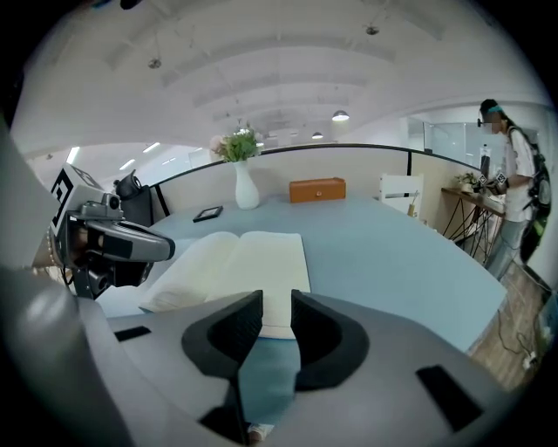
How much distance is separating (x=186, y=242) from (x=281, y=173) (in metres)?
0.575

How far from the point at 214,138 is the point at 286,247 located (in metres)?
0.498

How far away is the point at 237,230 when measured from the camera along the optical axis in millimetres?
380

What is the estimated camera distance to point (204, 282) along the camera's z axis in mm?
191

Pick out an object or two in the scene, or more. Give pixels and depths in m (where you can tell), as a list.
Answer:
- orange box [318, 189]: 0.523 m
- book [245, 263]: 0.236 m
- person [510, 188]

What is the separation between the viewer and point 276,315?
141 mm

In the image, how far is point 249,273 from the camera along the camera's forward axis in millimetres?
212

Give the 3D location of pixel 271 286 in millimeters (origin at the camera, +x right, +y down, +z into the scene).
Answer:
(-10, 87, 183)

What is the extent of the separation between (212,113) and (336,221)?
5034 millimetres

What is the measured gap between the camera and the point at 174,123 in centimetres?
228.4

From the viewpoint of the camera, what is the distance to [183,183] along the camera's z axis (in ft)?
2.391

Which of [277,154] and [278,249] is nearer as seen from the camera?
[278,249]

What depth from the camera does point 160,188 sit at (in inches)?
28.94

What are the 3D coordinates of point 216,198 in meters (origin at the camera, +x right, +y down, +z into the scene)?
(-0.387, -0.178, 0.768)

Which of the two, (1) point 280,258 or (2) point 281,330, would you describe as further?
(1) point 280,258

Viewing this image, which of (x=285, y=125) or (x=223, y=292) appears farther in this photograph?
(x=285, y=125)

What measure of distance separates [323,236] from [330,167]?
567 mm

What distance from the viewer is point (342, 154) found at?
0.651 m
